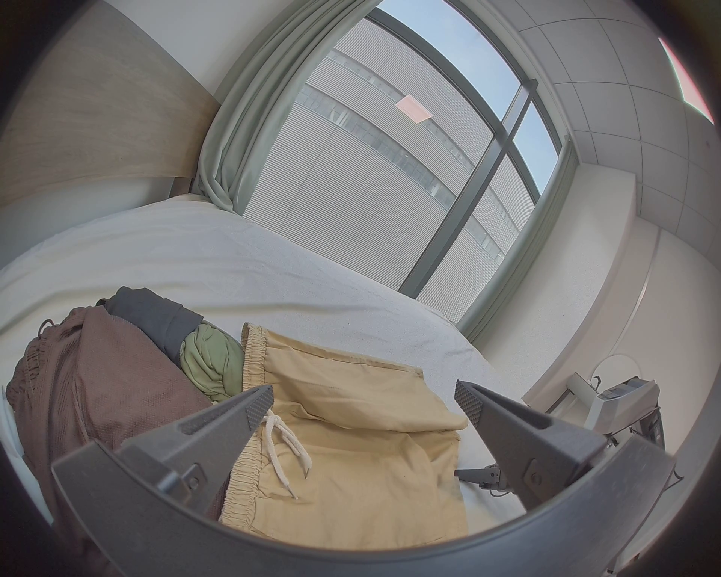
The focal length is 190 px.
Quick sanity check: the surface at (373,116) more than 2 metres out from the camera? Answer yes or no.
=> no
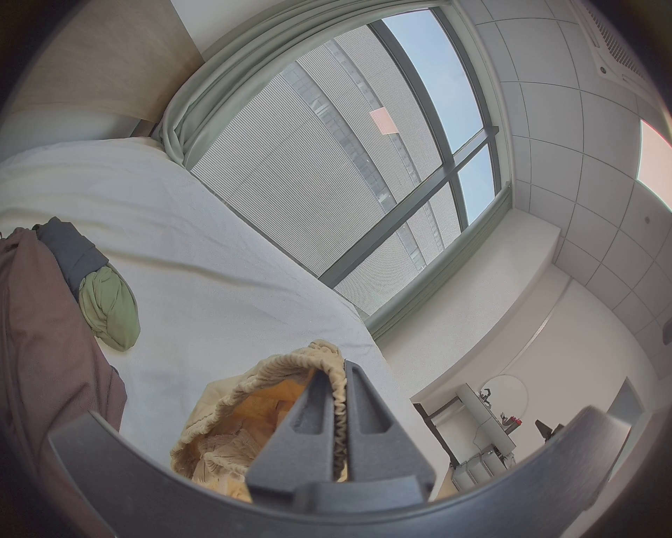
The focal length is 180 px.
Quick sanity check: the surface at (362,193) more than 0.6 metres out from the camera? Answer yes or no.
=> yes
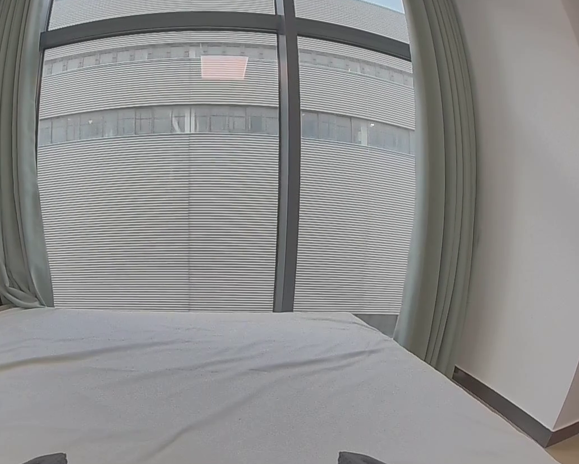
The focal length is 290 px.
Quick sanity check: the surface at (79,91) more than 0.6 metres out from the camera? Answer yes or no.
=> yes
